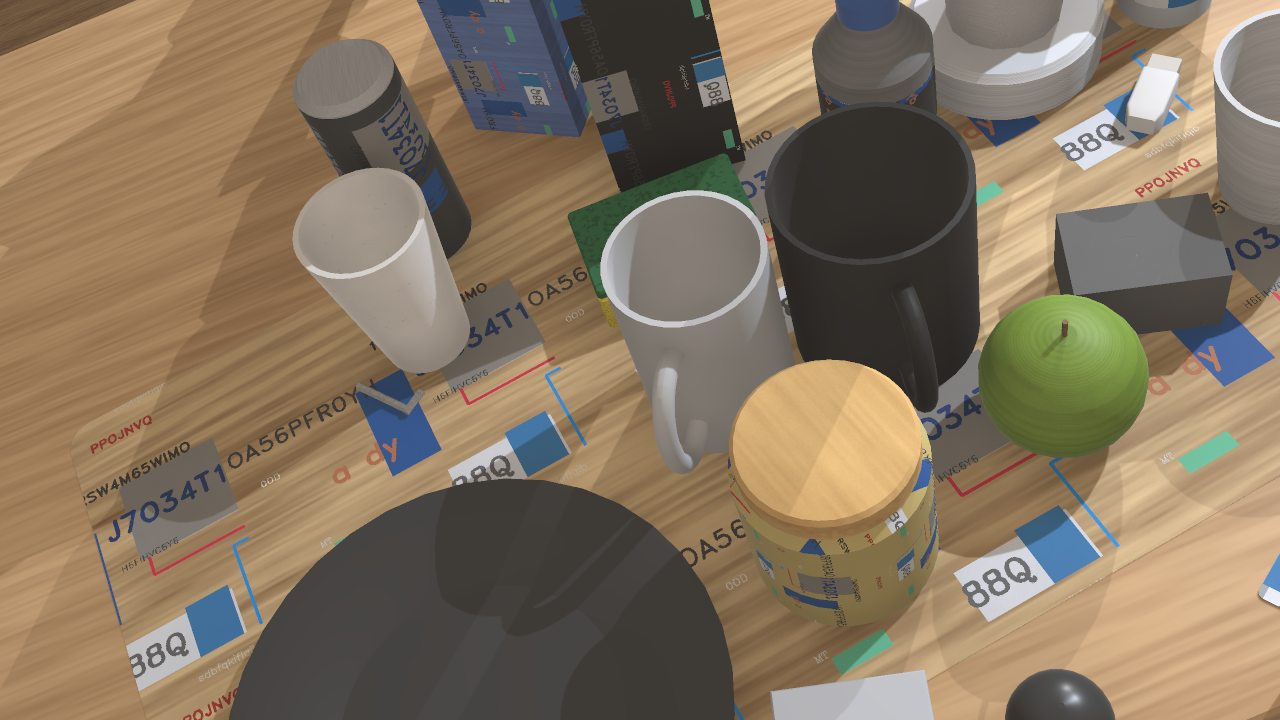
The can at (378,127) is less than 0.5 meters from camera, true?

No.

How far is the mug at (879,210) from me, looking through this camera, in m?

About 0.706 meters.

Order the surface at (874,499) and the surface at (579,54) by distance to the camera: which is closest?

The surface at (874,499).

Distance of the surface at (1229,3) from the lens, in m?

About 0.778 meters.

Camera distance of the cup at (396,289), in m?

About 0.687 meters.

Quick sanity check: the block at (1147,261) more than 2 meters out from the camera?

No.

